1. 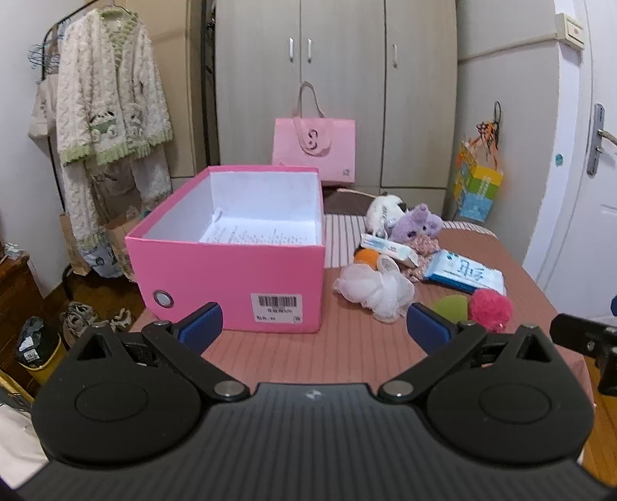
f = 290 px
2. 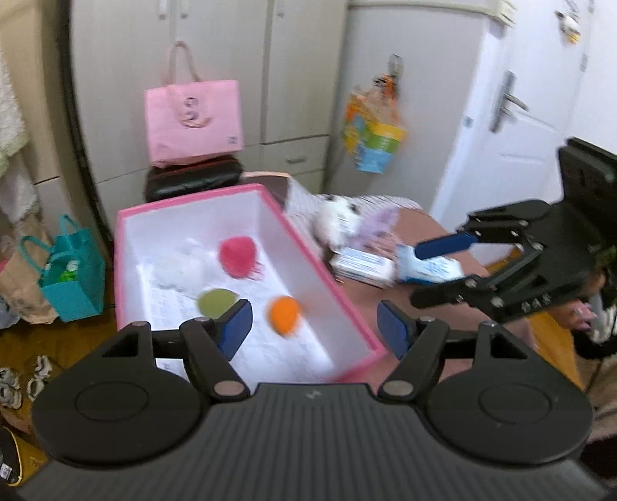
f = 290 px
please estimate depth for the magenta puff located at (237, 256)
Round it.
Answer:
0.39 m
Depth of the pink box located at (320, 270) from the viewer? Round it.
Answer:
0.29 m
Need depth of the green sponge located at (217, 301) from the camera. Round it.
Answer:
0.32 m
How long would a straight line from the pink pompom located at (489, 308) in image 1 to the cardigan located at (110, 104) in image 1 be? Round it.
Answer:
1.19 m
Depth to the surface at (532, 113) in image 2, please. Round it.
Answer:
0.78 m
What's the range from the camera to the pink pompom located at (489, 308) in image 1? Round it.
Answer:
0.28 m
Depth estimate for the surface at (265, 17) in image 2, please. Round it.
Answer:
0.79 m
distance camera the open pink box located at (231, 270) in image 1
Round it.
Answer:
0.25 m
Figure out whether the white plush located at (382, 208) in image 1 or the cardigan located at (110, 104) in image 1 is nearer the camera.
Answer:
the white plush
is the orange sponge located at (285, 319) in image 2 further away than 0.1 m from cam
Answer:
yes
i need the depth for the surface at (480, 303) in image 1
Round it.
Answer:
0.29 m
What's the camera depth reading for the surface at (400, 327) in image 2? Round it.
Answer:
0.11 m
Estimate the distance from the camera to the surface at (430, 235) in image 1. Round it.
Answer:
0.44 m
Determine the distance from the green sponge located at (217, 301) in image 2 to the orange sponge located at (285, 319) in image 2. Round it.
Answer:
0.08 m
